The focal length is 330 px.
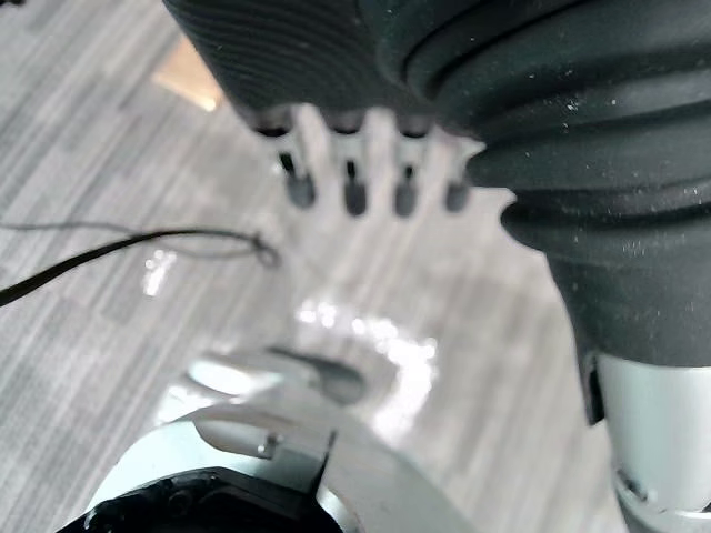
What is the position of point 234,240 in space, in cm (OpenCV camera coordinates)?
(-23.5, -6.4, 60.9)

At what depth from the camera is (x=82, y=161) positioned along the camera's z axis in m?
0.603

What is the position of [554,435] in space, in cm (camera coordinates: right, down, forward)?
(35.6, 30.0, 62.9)

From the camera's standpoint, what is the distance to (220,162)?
632 millimetres

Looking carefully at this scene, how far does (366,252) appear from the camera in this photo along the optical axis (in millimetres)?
633

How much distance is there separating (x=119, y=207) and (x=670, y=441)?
0.743 meters

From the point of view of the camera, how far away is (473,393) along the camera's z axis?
0.618 meters

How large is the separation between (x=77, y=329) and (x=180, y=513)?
56.7cm

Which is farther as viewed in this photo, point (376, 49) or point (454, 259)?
point (454, 259)

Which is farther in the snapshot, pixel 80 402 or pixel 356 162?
pixel 80 402

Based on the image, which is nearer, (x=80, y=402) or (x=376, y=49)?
(x=376, y=49)

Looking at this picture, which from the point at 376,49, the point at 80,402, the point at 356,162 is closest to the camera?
the point at 376,49

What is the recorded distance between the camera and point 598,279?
0.204ft

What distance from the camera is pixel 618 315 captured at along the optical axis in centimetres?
6.3

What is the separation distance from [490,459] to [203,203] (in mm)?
698

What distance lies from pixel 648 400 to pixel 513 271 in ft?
2.080

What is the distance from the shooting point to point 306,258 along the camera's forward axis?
619 mm

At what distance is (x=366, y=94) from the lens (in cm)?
8.6

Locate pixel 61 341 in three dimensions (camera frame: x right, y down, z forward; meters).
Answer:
(-0.503, 0.109, 0.557)

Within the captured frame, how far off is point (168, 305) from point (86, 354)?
0.148 m

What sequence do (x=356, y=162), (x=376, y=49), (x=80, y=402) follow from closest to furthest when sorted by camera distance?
(x=376, y=49) < (x=356, y=162) < (x=80, y=402)

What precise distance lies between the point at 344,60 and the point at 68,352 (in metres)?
0.706

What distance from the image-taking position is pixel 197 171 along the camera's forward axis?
2.041 ft
